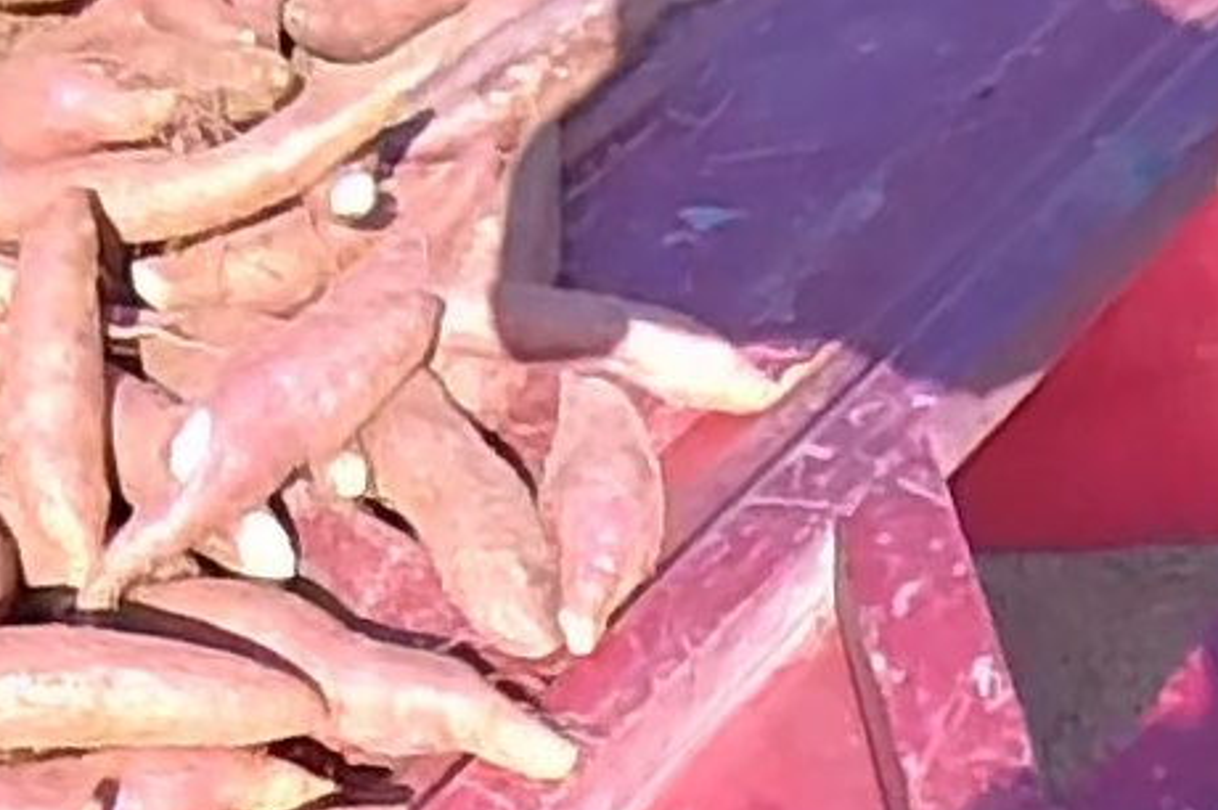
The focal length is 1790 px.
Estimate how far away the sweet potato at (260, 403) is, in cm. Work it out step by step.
Opposite edges: (91, 574), (438, 334)
Actual size ≈ 14.0 cm
Size in pixels = √((438 − 91)² + (574 − 334)²) = 422 px
Depth = focal length × actual size / size in pixels = 1790 × 14.0 / 422 = 59.4 cm
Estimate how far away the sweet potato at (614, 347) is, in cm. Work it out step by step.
Opposite edges: (443, 303), (795, 388)
Actual size ≈ 13.6 cm
Size in pixels = √((795 − 443)² + (388 − 303)²) = 362 px
Depth = focal length × actual size / size in pixels = 1790 × 13.6 / 362 = 67.2 cm
